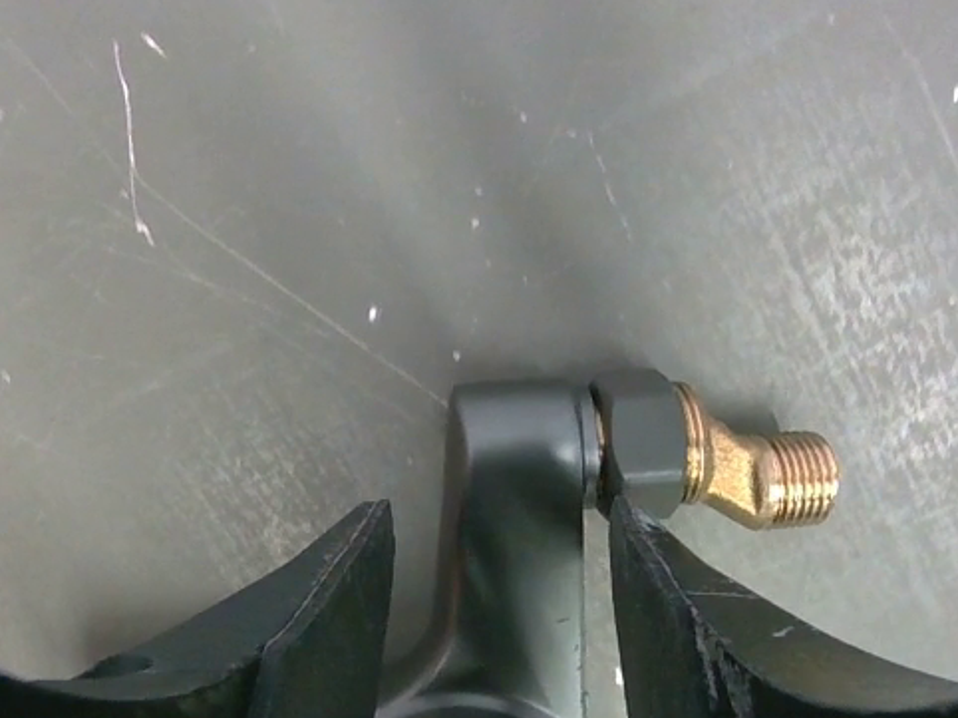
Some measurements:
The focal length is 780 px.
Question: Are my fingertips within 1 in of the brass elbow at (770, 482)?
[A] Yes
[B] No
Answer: B

